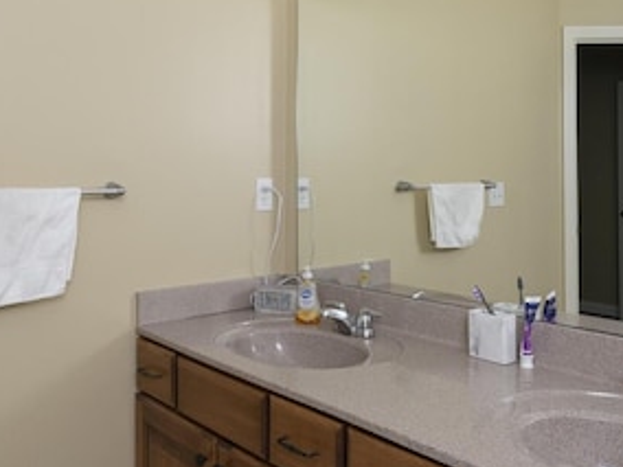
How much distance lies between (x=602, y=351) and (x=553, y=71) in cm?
67

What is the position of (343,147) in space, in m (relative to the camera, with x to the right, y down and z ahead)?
(0.11, -0.29, 2.08)

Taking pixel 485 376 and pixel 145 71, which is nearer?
pixel 485 376

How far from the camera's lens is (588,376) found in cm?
138

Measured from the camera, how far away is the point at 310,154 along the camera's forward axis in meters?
2.15

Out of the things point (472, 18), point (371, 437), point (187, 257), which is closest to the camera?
point (371, 437)

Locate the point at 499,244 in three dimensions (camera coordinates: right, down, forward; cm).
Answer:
(49, 2, 165)

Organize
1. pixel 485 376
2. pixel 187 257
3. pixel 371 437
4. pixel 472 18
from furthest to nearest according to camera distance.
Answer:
pixel 187 257 > pixel 472 18 > pixel 485 376 > pixel 371 437

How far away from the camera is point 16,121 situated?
5.46ft

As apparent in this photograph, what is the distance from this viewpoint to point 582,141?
1.49 metres

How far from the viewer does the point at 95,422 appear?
1882mm

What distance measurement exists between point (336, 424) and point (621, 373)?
2.00ft

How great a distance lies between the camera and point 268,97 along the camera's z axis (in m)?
2.15

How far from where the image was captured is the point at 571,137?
151 centimetres

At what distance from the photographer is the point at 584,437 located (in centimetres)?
117

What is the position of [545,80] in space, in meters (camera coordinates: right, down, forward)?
(0.59, -0.39, 1.54)

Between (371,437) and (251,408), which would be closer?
(371,437)

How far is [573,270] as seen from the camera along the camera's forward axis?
1522mm

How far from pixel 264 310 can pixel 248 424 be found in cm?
62

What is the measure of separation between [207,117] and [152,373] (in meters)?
0.79

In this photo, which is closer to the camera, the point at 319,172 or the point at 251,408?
the point at 251,408

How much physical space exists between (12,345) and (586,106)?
1.57 meters

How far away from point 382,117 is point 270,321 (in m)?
0.72
